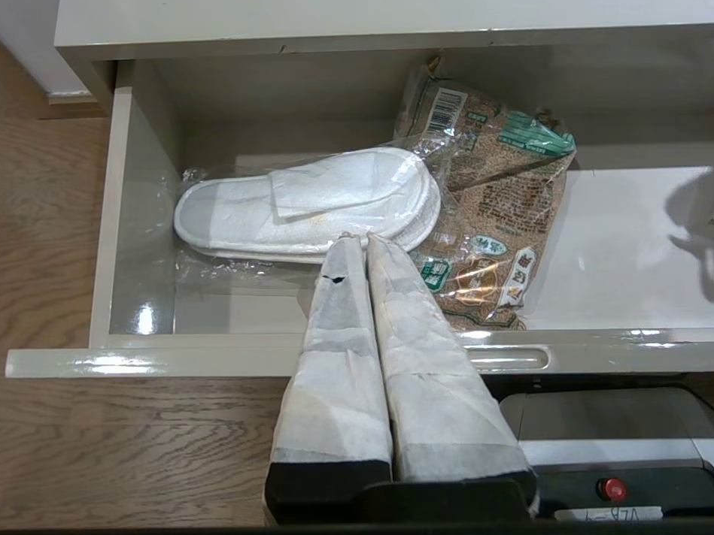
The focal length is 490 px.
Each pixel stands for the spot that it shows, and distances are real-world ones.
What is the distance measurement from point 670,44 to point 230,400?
78.3 centimetres

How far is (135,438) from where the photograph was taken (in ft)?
2.75

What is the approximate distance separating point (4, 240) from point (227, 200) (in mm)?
711

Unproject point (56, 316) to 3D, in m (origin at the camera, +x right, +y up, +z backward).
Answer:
(-0.577, -0.095, -0.892)

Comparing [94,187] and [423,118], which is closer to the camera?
[423,118]

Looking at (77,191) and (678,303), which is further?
(77,191)

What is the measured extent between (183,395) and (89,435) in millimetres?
182

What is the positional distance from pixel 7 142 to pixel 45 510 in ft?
2.45

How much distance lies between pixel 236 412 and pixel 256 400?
4.1 cm

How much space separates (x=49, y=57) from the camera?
0.86 meters

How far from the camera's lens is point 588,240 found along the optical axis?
0.57 metres

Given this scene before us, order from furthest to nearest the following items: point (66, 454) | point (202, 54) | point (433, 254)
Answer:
1. point (66, 454)
2. point (433, 254)
3. point (202, 54)

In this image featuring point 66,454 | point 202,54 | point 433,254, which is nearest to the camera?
point 202,54

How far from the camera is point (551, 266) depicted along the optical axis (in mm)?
556

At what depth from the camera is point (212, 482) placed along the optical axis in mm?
823

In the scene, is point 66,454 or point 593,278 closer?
point 593,278

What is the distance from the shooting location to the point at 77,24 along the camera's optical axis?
1.195ft

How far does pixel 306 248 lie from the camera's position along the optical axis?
18.61 inches

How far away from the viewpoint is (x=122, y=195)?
0.39 metres

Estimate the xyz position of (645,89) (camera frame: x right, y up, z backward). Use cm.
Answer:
(29.7, 18.3, -52.6)

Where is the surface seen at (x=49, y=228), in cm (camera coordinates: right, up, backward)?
(-62.1, 8.0, -94.0)

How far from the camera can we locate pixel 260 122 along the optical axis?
0.57 metres

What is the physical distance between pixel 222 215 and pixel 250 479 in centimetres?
53.2
